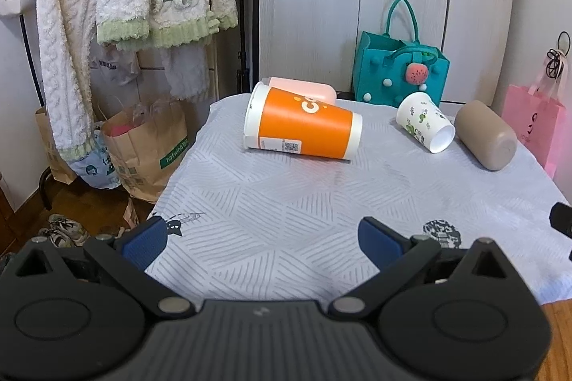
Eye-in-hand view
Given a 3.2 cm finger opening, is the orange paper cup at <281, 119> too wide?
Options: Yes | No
Yes
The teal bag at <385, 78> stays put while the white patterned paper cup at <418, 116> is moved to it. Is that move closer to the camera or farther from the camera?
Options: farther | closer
farther
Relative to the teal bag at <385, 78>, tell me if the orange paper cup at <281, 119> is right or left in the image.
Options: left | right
left
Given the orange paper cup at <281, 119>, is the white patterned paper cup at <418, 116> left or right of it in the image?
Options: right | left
right
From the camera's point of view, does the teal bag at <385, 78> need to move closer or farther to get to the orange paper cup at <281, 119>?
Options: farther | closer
closer
